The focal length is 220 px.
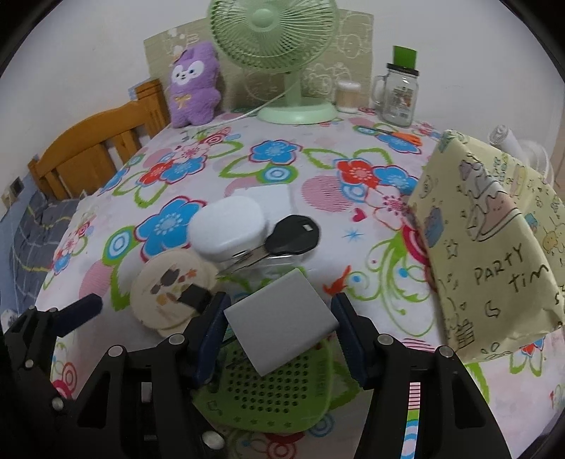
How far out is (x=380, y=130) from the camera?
0.346 meters

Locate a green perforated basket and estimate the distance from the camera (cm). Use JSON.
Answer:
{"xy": [268, 395], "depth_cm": 10.2}

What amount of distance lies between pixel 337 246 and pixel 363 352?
4.56 inches

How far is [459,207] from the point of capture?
108 millimetres

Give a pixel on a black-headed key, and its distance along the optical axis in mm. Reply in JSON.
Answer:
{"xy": [293, 233], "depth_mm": 142}

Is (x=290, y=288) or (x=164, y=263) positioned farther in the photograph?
(x=164, y=263)

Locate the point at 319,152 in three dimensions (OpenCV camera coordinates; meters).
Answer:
(0.054, -0.126, 0.284)

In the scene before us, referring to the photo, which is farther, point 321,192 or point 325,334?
point 321,192

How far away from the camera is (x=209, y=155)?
306 mm

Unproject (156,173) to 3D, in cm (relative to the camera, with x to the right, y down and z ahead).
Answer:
(-19.4, -10.8, 29.0)

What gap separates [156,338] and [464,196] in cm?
23.7

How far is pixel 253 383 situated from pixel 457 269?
149 millimetres

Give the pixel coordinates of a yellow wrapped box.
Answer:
[494,240]

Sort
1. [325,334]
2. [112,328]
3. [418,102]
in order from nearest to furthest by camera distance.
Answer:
[325,334]
[112,328]
[418,102]

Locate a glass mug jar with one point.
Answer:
(397,95)

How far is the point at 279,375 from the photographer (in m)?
0.108

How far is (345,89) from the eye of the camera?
1.248 ft

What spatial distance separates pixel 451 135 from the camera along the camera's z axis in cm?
11.0

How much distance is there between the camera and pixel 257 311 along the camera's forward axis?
10.1 centimetres

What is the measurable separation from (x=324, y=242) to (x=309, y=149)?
0.172 metres

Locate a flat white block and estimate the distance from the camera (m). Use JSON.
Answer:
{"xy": [279, 321], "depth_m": 0.097}

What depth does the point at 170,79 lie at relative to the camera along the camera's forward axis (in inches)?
14.45

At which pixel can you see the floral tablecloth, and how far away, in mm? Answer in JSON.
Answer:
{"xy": [283, 170], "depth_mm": 258}
